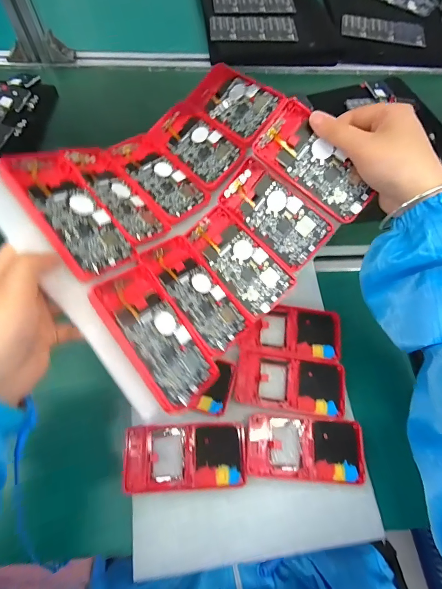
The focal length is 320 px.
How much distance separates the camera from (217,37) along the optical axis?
2.019 feet

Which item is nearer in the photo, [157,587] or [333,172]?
[333,172]

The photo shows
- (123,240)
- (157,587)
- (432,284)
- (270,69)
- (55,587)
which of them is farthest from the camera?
(55,587)

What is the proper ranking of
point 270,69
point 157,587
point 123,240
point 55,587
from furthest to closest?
point 55,587 > point 270,69 > point 157,587 > point 123,240

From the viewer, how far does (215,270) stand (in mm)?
343

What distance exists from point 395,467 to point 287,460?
114 mm

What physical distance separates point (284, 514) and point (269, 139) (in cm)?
37.4

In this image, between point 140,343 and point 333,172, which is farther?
point 333,172

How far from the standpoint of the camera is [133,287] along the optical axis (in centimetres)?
28.9

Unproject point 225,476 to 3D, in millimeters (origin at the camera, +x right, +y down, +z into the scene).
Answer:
(4, 185, 328)

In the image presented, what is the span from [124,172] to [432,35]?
72.1 cm

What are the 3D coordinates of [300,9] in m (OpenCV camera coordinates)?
(0.165, -0.591, 0.670)

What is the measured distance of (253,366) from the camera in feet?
1.234

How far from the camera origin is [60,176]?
11.77 inches

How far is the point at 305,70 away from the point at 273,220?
49.2 centimetres

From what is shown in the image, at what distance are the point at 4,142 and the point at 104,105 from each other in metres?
0.230

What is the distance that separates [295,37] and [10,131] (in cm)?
54.5

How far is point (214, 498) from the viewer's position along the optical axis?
0.327 metres

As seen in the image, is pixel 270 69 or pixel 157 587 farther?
pixel 270 69

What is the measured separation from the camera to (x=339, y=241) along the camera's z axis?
516mm

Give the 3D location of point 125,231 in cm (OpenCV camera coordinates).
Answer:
(-9.1, -6.0, 30.7)

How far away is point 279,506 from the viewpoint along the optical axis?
0.328m

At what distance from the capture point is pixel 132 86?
0.639 m
